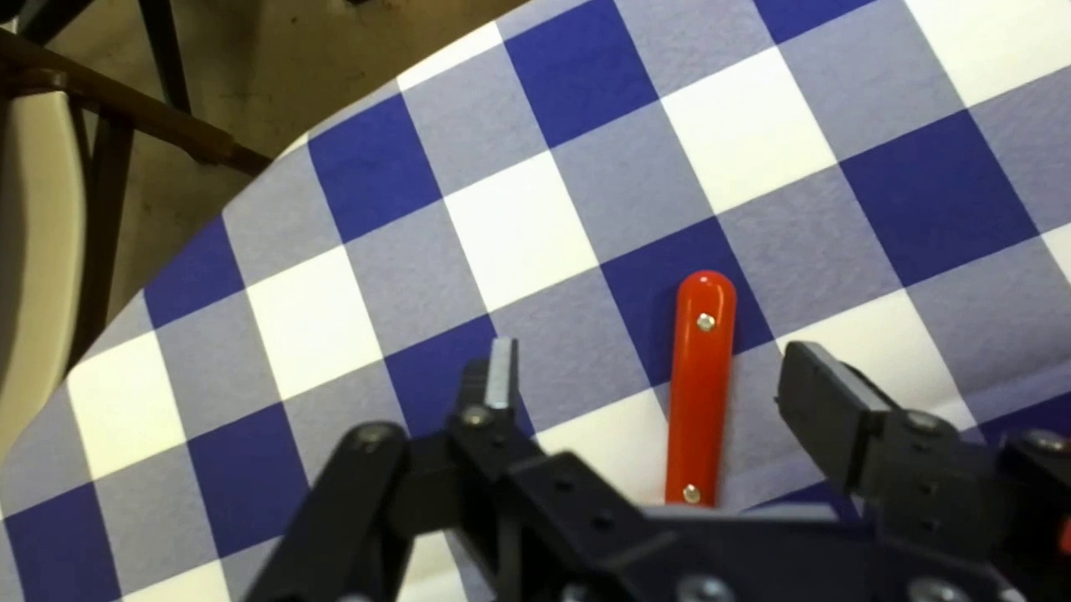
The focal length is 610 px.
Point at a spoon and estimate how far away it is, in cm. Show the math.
Pixel: (702, 393)
Opposite edges: (670, 385), (729, 390)
Span in pixels = √((729 − 670)² + (390 − 385)²) = 59 px
Real span ≈ 1.7 cm
Depth = focal length × real span ÷ span in pixels = 610 × 1.7 ÷ 59 = 17.6 cm
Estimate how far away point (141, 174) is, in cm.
113.3
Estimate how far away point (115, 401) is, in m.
0.233
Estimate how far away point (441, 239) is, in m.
0.216
